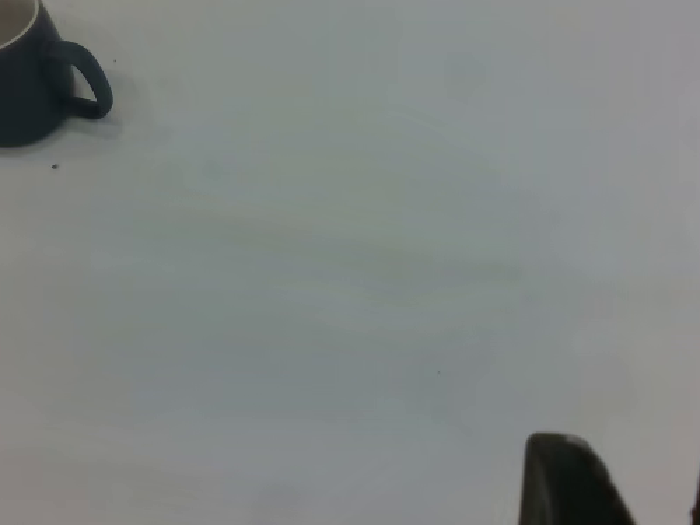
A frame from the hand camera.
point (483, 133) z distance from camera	59.3 centimeters.
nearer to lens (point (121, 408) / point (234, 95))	Point (121, 408).
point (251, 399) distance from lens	48.6 centimeters.
